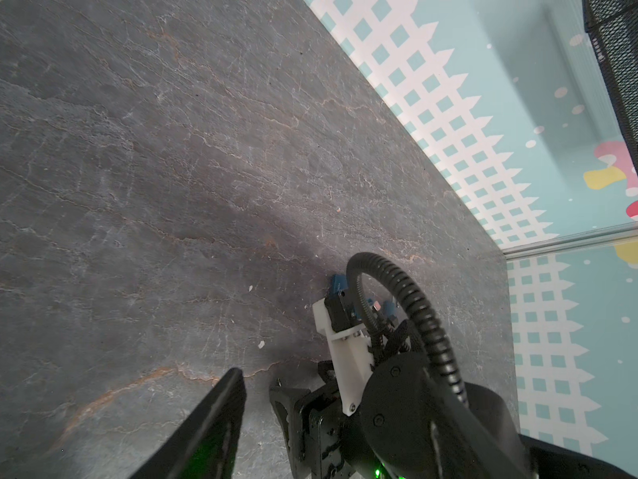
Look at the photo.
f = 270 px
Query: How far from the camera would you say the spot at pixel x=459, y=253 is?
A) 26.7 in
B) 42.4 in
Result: A
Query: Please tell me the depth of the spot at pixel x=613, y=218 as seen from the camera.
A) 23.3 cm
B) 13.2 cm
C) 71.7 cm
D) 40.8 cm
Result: C
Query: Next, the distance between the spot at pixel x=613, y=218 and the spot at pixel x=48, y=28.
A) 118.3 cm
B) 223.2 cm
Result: A
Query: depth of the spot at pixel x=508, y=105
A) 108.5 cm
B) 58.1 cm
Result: B
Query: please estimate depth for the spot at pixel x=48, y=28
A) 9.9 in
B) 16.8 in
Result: A
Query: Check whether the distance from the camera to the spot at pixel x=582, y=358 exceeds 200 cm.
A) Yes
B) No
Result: B
